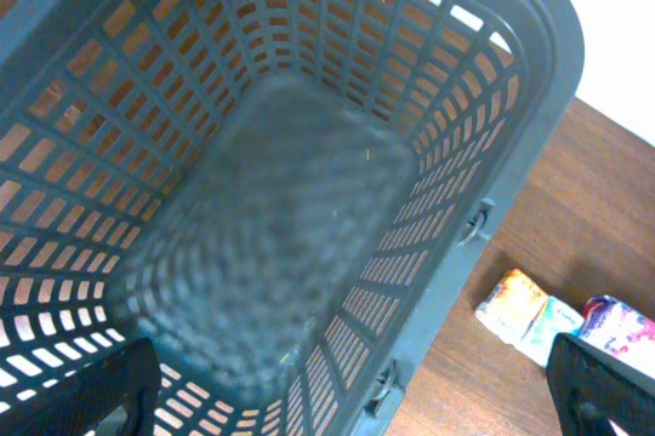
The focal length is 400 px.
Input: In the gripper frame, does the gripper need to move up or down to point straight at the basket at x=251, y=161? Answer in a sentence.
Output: The gripper should go down.
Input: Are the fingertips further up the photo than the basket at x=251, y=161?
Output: No.
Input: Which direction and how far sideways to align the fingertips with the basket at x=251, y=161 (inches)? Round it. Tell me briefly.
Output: Looks like 5 inches left.
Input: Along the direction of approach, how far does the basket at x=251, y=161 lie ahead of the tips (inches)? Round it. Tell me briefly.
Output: 15 inches more.
